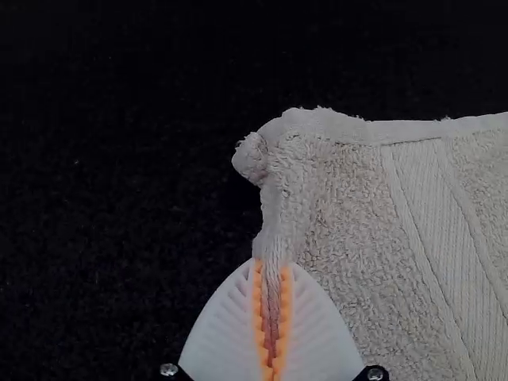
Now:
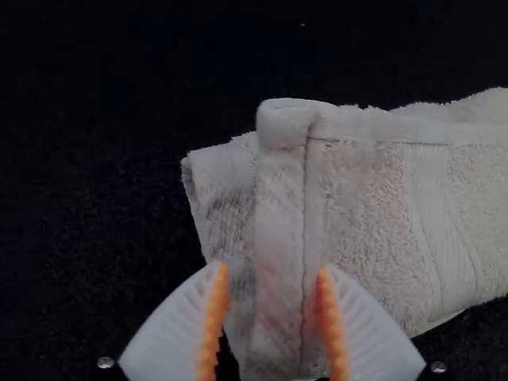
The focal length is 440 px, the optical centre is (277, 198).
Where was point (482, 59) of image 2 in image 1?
out of view
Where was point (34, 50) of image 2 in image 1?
out of view
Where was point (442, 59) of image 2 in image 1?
out of view
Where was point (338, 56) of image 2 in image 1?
out of view
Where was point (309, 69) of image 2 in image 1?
out of view
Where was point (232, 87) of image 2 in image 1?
out of view
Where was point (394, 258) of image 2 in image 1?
moved
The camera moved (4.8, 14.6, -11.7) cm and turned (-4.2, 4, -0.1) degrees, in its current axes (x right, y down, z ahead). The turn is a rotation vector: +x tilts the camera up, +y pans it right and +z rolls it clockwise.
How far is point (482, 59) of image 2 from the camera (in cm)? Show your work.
Match in image 1: out of view, so can't triangulate
Estimated depth ~ 24.7 cm
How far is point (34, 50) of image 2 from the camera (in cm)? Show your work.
Match in image 1: out of view, so can't triangulate
Estimated depth ~ 19.0 cm
